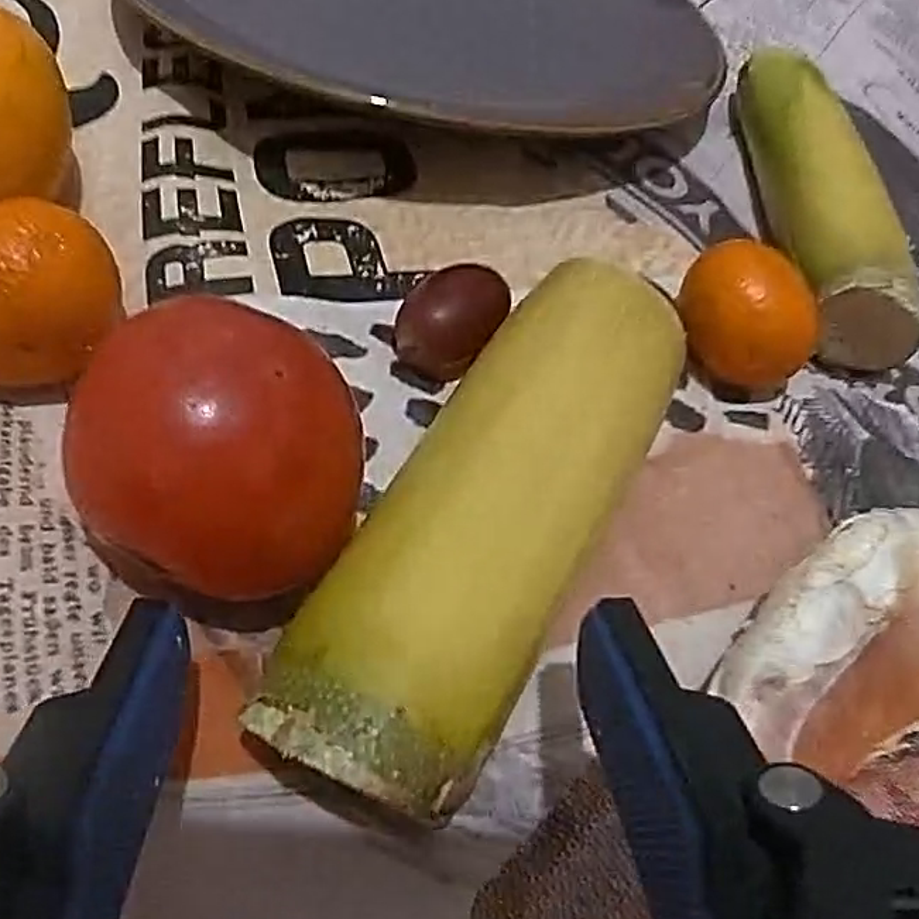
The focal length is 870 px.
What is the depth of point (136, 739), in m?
0.09
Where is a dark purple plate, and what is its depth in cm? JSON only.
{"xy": [415, 2], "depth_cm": 25.4}
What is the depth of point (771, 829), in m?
0.06
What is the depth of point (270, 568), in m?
0.13
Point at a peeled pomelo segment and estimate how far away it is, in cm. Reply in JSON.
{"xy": [901, 630], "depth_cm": 13.4}
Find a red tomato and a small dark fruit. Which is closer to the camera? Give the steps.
Red tomato: at (213, 448), depth: about 12.0 cm
Small dark fruit: at (452, 319), depth: about 17.0 cm
Compare the depths: 12.0 < 17.0
Closer to the camera: red tomato
